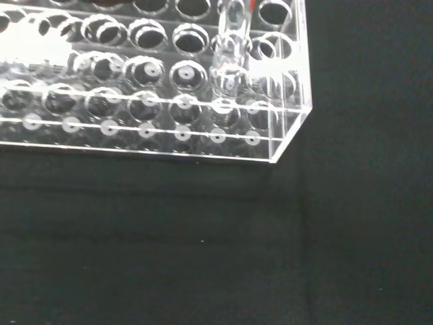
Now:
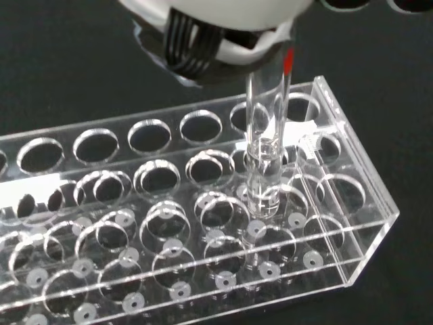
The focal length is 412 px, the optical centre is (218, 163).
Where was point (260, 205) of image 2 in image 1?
[220, 78]
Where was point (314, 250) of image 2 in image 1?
[253, 127]
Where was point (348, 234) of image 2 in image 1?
[281, 120]
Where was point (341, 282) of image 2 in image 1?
[267, 157]
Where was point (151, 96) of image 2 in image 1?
out of view
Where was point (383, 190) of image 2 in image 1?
[307, 88]
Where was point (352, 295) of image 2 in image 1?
[272, 168]
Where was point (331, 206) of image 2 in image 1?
[270, 92]
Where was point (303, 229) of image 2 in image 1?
[243, 102]
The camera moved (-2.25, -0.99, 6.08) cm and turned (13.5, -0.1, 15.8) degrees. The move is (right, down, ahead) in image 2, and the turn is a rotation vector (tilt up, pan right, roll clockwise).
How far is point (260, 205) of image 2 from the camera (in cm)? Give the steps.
In image 1: (220, 78)
Lens distortion: small
Without the rotation = (220, 78) rotated by (-13.5, 0.1, -15.8) degrees = (211, 178)
Parallax in x = 211 - 260 = -49 px
Pixels from centre = 211 - 218 = -7 px
Depth = (focal length * move right - pixels from centre * move ahead) / parallax = (412 * (-2.25) - (-7) * 6.08) / (-49) = (-927 - (-42.56)) / (-49) = -884.44 / (-49) = 18.0 cm
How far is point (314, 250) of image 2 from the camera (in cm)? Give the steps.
In image 1: (253, 127)
Lens distortion: small
Without the rotation = (253, 127) rotated by (-13.5, 0.1, -15.8) degrees = (256, 215)
Parallax in x = 256 - 314 = -58 px
Pixels from centre = 256 - 218 = 38 px
Depth = (focal length * move right - pixels from centre * move ahead) / parallax = (412 * (-2.25) - 38 * 6.08) / (-58) = (-927 - 231.04) / (-58) = -1158.04 / (-58) = 20.0 cm
